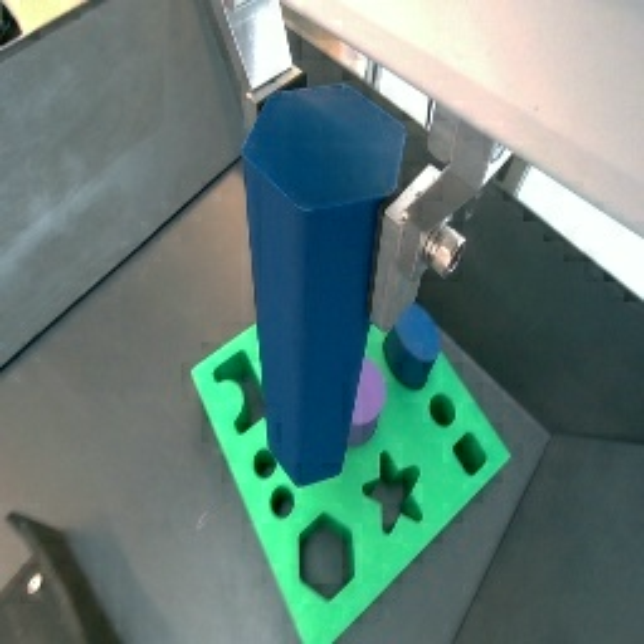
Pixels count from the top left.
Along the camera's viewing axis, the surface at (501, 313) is 42.4 cm out.
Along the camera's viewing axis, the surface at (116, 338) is 47.1 cm out.
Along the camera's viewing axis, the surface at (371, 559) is 34.0 cm out.
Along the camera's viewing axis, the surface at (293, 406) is 17.3 cm out.
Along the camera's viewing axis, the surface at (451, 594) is 37.4 cm out.
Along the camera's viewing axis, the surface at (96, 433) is 42.7 cm out.
